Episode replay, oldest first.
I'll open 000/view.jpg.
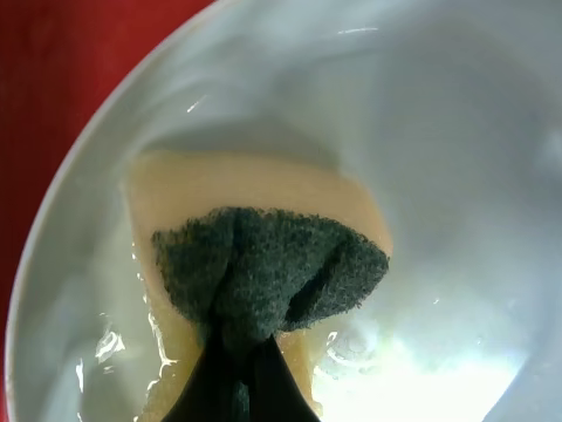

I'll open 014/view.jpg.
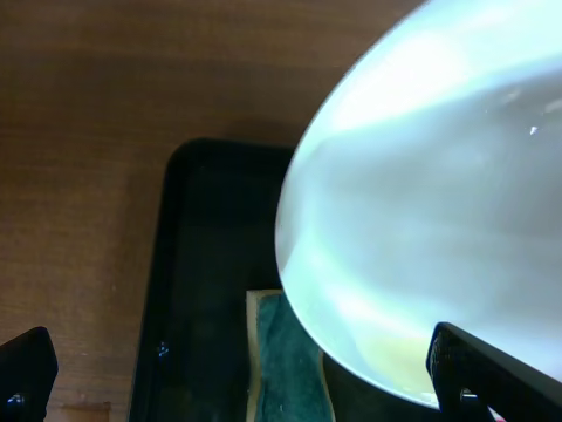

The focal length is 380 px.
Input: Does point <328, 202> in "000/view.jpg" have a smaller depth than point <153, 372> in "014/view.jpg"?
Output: Yes
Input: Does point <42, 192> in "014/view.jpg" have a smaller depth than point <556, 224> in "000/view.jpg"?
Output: No
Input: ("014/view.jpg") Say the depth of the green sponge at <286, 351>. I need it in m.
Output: Approximately 0.231 m
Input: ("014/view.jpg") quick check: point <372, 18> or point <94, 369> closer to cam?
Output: Point <94, 369>
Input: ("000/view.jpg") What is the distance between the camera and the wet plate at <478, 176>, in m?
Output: Approximately 0.117 m
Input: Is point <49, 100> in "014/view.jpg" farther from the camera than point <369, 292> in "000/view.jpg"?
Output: Yes
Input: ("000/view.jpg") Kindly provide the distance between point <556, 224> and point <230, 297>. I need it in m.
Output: Approximately 0.111 m
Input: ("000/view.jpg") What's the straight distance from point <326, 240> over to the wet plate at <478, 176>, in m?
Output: Approximately 0.053 m
